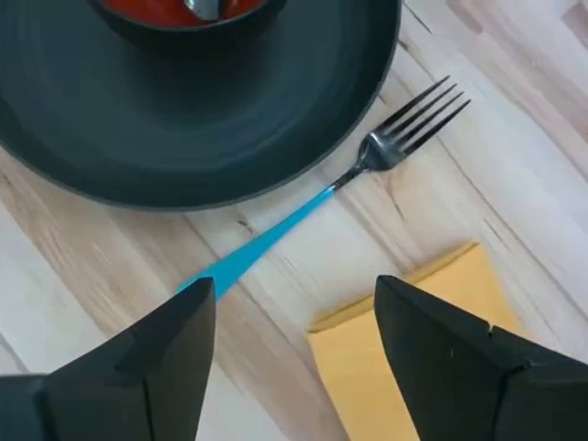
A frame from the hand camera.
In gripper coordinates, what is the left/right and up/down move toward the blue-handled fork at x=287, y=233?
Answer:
0.2 inches to the right, then 1.3 inches down.
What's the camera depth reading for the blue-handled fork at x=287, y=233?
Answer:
9.3 inches.
